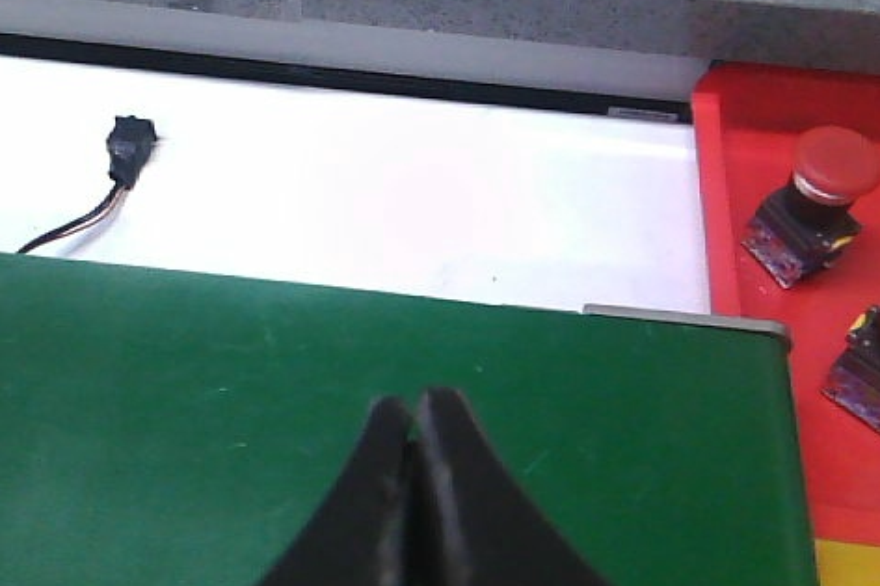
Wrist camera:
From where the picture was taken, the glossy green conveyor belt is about thirty-two centimetres away.
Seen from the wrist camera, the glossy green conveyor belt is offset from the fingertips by twelve centimetres to the left.
